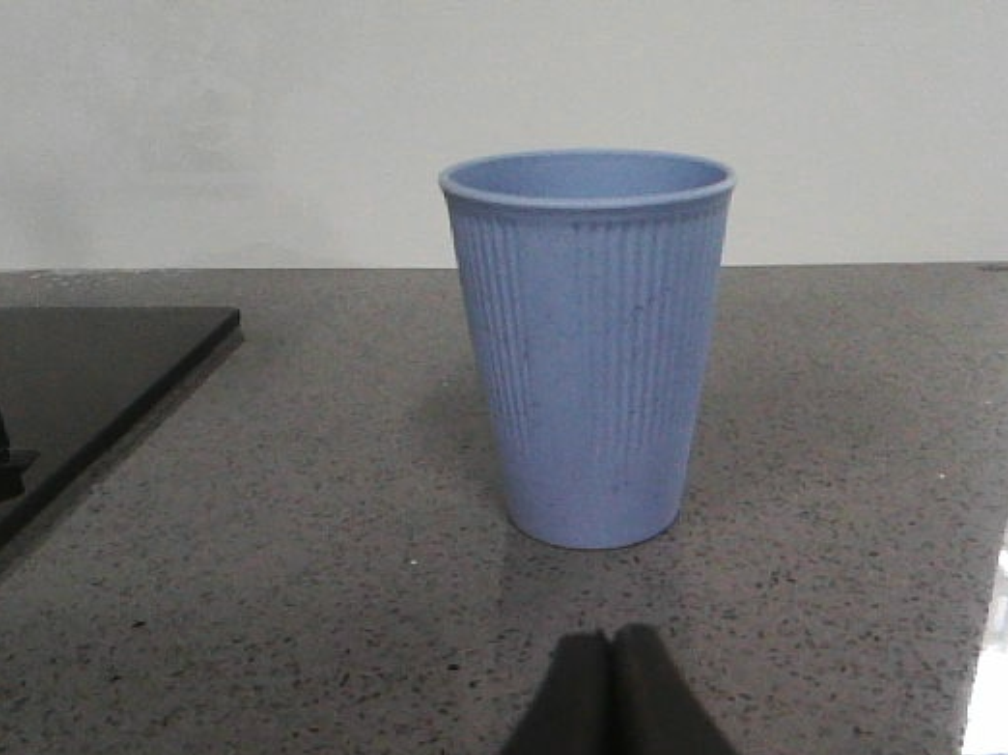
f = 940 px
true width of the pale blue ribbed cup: 6.5 centimetres
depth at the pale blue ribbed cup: 23.0 centimetres
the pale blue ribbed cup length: 12.3 centimetres
